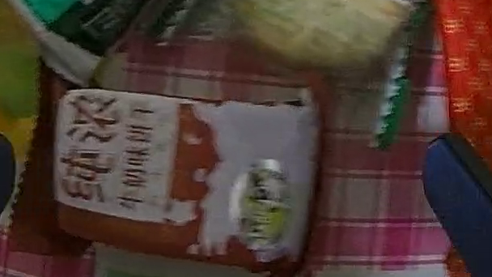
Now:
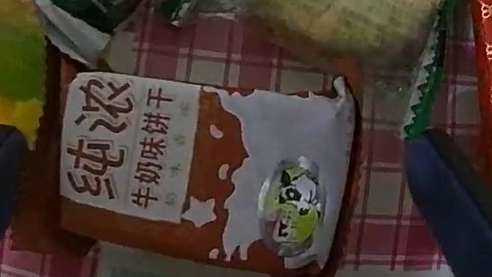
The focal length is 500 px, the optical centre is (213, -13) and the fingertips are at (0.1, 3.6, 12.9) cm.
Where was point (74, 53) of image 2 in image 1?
[68, 73]
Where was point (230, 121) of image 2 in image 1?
[205, 130]
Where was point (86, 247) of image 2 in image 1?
[82, 249]
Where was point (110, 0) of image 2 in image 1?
[100, 25]
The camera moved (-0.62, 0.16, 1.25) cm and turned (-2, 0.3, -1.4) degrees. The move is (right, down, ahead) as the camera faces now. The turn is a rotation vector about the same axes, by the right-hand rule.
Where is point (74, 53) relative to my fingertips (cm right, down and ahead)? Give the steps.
Same point in image 1: (68, 73)
Lens distortion: small
With the camera's turn undone = (68, 73) rotated by (2, -0.3, 1.4) degrees = (64, 52)
Shift in x = 64 - 74 = -10 px
Pixels from centre = 64 - 213 = -149 px
Depth = (focal length × move right - pixels from centre × move ahead) / shift = (500 × (-0.62) - (-149) × 1.25) / (-10) = (-310 - (-186.25)) / (-10) = -123.75 / (-10) = 12.4 cm
Right of the camera ≈ -3.6 cm
Down from the camera ≈ 1.7 cm
Offset = (right, down, depth) - fingertips = (-3.6, 1.7, 12.4) - (0.1, 3.6, 12.9) = (-3.7, -1.9, -0.5) cm
If I closed now, would that point be between the fingertips? no
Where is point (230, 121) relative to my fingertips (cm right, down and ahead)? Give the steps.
Same point in image 1: (205, 130)
Lens distortion: small
With the camera's turn undone = (205, 130) rotated by (2, -0.3, 1.4) degrees = (199, 111)
Shift in x = 199 - 230 = -31 px
Pixels from centre = 199 - 213 = -14 px
Depth = (focal length × move right - pixels from centre × move ahead) / shift = (500 × (-0.62) - (-14) × 1.25) / (-31) = (-310 - (-17.5)) / (-31) = -292.5 / (-31) = 9.4 cm
Right of the camera = (x - centre x) × depth / focal length = (230 - 213) × 9.4 / 500 = 0.3 cm
Down from the camera = (y - centre y) × depth / focal length = (121 - (-13)) × 9.4 / 500 = 2.5 cm
Offset = (right, down, depth) - fingertips = (0.3, 2.5, 9.4) - (0.1, 3.6, 12.9) = (0.2, -1.1, -3.5) cm
If I closed now, would that point be between the fingertips? no
